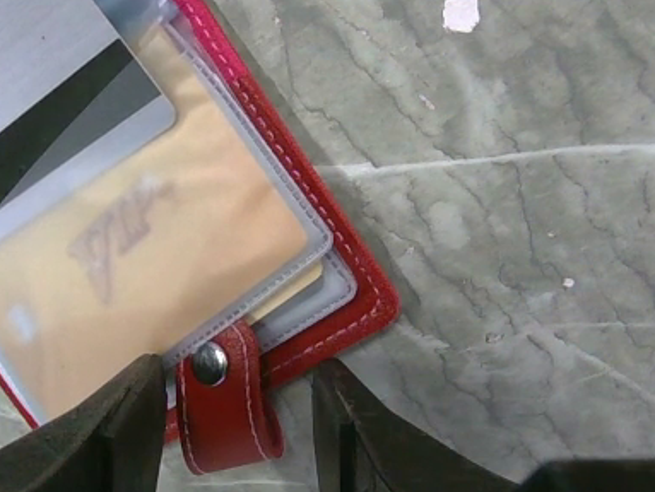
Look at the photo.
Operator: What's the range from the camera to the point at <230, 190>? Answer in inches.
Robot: 5
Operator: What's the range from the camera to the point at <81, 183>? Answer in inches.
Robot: 6
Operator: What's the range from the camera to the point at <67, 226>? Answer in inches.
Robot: 6
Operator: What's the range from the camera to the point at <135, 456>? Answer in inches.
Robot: 4
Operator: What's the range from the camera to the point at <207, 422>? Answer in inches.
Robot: 6
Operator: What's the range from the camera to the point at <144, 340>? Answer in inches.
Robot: 6
